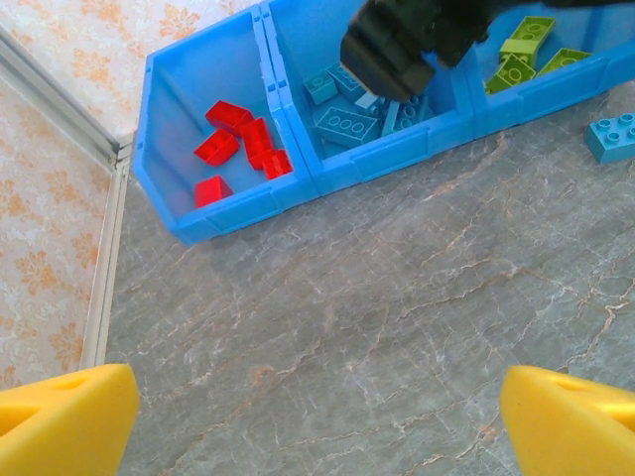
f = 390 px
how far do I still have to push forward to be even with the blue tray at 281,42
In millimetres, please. 407 mm
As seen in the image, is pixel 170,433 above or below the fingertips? Below
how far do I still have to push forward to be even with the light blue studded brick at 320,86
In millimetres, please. 438 mm
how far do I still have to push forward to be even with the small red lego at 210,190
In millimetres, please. 336 mm
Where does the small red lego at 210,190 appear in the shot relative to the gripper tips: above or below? Above
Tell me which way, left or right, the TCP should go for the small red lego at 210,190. Left
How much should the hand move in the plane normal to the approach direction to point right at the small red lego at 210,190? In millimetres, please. Left 118 mm; down 66 mm
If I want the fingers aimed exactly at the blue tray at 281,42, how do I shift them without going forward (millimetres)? Left 42 mm; up 81 mm
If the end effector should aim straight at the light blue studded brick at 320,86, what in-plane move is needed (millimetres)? Right 2 mm; up 32 mm
